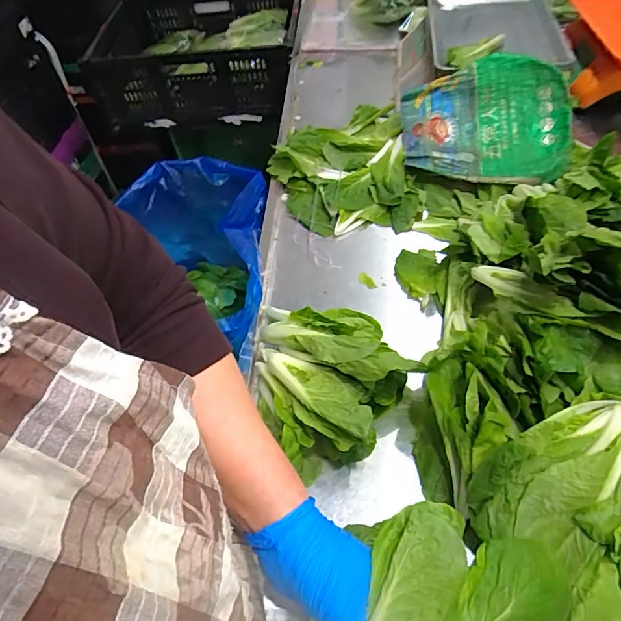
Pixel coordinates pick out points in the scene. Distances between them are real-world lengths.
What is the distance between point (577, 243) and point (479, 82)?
0.46m

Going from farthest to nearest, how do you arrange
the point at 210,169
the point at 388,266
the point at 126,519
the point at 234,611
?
the point at 210,169 → the point at 388,266 → the point at 234,611 → the point at 126,519

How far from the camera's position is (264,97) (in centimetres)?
124.8

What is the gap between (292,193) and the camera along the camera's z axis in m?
0.83

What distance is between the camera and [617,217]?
60.0cm

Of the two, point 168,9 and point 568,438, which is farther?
point 168,9

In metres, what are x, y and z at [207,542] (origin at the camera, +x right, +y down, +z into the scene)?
(-0.050, 0.111, 0.214)

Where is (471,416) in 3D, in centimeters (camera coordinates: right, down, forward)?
(16.2, 10.6, 44.8)

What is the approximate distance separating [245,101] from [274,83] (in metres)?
0.11

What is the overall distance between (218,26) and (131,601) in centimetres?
175.9

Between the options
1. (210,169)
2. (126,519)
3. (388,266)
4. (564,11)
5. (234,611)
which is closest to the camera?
(126,519)

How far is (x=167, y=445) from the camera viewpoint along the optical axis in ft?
0.69

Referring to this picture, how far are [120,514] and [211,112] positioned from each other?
1363 millimetres

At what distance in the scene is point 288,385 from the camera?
526mm

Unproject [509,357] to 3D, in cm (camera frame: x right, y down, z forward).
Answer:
(21.3, 5.0, 47.7)

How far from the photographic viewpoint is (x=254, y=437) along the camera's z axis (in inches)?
13.05

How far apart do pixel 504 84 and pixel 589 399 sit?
60.4 centimetres

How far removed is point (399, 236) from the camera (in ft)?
2.43

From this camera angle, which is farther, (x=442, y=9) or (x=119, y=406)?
(x=442, y=9)

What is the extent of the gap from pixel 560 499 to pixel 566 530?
2.6 cm

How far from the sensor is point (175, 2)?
56.65 inches

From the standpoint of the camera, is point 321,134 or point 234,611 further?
point 321,134

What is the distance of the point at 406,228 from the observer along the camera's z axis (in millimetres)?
745
